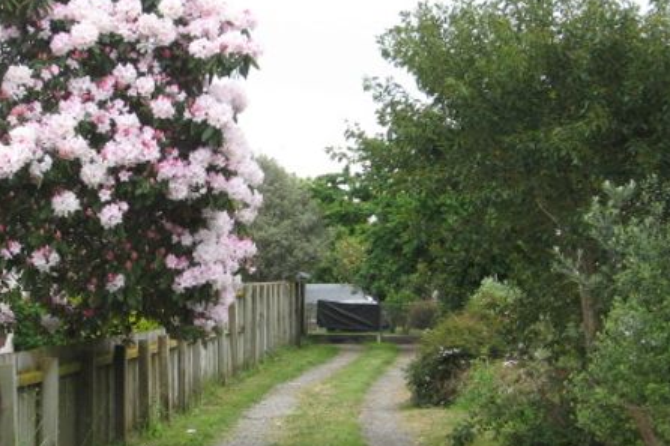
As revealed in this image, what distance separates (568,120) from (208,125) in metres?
4.05

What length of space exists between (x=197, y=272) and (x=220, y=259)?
0.26m

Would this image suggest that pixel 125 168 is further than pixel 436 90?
No

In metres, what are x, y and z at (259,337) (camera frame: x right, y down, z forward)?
(-1.60, 2.41, 29.20)

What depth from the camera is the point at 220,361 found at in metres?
23.3

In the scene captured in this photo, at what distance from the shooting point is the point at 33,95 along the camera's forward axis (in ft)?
32.5

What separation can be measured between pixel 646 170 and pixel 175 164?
467cm

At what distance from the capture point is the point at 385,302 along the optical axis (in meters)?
39.1

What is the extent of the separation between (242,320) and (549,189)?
1380 centimetres

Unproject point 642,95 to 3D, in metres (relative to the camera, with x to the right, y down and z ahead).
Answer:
(2.82, -1.17, 12.87)

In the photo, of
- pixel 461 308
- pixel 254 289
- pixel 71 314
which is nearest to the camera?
pixel 71 314

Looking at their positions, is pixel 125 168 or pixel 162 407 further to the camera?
pixel 162 407

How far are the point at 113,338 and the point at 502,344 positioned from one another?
4.10 meters

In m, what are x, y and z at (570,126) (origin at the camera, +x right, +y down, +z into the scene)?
(2.12, -0.87, 12.63)

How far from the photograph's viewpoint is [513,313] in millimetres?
14535

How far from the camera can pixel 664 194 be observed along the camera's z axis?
12.6m

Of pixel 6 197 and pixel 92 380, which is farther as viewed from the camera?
pixel 92 380

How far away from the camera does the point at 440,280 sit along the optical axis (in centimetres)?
2228

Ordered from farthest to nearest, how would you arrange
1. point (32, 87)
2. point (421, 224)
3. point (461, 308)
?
1. point (461, 308)
2. point (421, 224)
3. point (32, 87)

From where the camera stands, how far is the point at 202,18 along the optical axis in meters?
10.8

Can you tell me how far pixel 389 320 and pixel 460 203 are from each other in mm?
29501

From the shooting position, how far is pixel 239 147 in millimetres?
10799

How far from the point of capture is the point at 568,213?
13.4m
